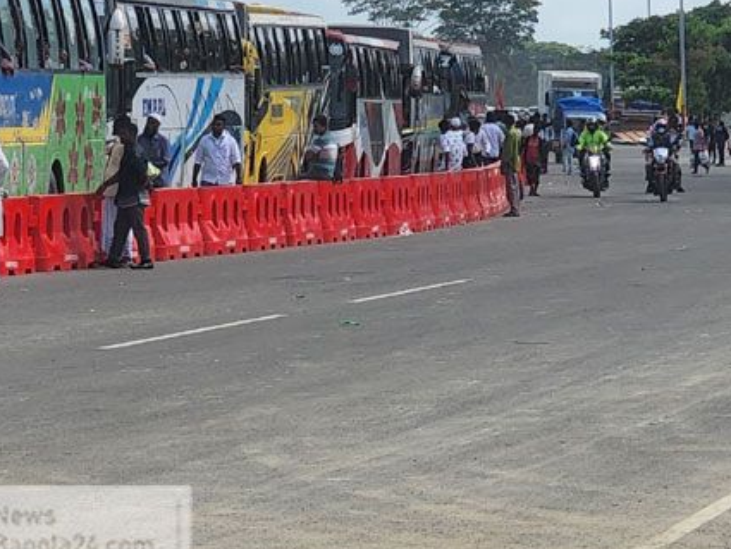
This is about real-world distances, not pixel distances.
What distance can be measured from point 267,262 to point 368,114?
3085 centimetres

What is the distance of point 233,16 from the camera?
167 ft

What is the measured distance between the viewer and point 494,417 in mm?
14536

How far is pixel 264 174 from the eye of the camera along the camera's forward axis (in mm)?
52881

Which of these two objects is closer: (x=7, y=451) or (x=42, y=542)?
(x=42, y=542)

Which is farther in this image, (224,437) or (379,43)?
(379,43)

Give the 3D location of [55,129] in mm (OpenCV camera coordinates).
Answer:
(-4706, -2199, 40286)

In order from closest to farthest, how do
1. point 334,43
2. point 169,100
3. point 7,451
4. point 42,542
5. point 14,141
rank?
1. point 42,542
2. point 7,451
3. point 14,141
4. point 169,100
5. point 334,43

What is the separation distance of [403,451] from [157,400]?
2679 mm

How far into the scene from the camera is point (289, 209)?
37.4 m

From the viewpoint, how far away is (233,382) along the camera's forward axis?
643 inches

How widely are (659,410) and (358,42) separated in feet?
153

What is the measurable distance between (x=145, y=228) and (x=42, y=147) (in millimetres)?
9444

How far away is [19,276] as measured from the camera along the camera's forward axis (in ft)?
94.7

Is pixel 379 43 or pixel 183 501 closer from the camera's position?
pixel 183 501

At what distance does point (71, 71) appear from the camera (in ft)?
135

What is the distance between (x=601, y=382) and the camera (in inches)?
648

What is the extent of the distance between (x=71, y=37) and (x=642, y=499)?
3033 cm

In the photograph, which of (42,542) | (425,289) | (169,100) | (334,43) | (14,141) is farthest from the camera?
(334,43)

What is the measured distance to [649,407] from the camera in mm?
15160

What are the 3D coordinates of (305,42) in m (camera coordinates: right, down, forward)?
(-1.27, -4.94, 56.66)

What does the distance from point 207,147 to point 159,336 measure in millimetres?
17708

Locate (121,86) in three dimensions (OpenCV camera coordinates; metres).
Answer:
(-4.08, -3.14, 44.34)
